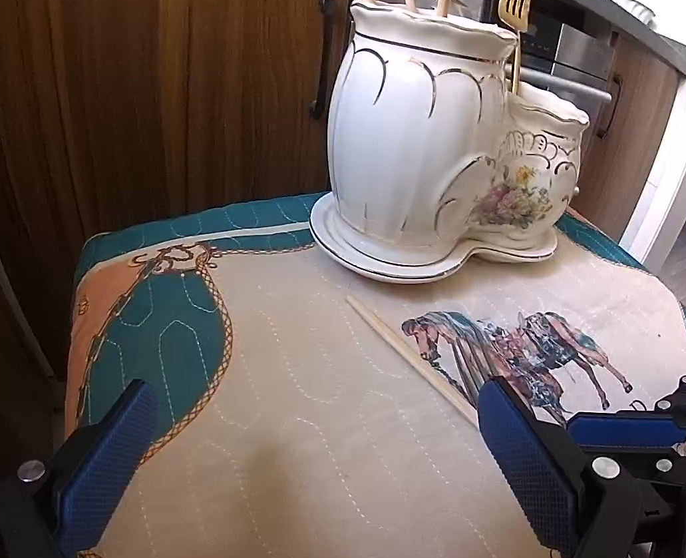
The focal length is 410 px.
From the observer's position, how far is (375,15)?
15.4 centimetres

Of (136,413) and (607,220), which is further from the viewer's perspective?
(607,220)

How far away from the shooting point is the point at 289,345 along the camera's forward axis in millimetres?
198

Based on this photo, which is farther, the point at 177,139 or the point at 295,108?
the point at 295,108

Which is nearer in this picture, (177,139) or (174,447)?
(174,447)

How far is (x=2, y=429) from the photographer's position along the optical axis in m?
0.34

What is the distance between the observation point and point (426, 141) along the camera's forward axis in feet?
0.57

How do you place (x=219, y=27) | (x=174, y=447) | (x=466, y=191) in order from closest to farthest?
(x=174, y=447) → (x=466, y=191) → (x=219, y=27)

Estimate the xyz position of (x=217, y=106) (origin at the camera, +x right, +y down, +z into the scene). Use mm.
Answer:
(-141, -197, 423)

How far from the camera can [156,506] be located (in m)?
0.12

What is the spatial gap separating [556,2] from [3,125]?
2.997 feet

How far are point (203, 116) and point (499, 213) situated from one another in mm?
349

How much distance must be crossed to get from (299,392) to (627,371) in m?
0.20

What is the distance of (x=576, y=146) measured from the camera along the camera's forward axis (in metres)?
0.21

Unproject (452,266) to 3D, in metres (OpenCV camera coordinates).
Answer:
(0.063, -0.007, 0.230)

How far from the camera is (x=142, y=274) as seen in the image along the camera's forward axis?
0.21 m

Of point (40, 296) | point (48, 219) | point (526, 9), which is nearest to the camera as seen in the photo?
point (526, 9)

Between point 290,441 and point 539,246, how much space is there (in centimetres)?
21.1

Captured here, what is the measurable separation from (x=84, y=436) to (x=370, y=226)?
17.2cm

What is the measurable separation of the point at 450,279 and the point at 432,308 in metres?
0.03

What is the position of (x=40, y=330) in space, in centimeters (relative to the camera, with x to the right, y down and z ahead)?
(-45.1, 8.0, 49.0)

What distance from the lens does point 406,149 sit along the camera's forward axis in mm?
177

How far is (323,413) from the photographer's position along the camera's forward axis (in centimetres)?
17.1
